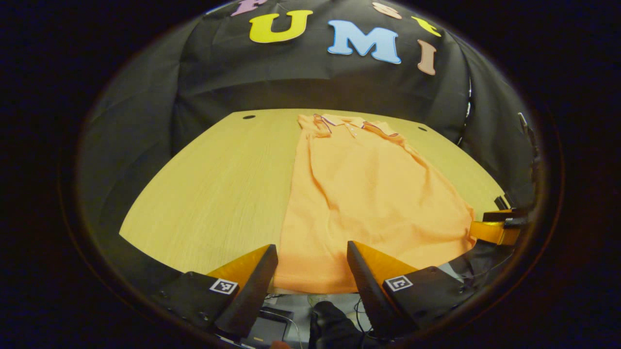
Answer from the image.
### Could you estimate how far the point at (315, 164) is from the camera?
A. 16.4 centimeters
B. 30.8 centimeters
B

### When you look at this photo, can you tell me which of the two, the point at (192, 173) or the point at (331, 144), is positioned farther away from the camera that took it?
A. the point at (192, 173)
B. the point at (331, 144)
B

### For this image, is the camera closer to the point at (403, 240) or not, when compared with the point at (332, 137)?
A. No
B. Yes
B

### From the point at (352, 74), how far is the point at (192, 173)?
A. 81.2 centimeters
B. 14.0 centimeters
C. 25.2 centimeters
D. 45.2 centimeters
A

